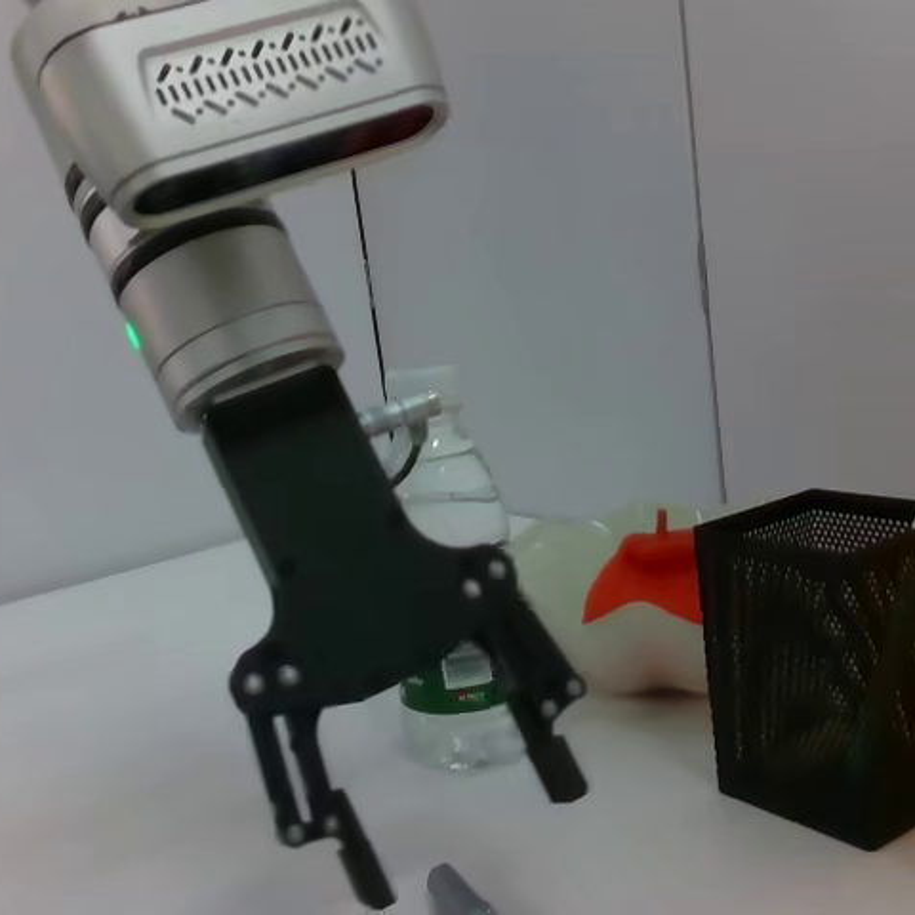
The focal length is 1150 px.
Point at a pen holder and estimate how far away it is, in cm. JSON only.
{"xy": [841, 652], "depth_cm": 39.6}
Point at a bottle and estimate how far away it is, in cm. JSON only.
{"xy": [460, 729], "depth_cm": 50.2}
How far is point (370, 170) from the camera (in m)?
1.03
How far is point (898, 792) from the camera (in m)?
0.41
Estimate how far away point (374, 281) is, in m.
1.06
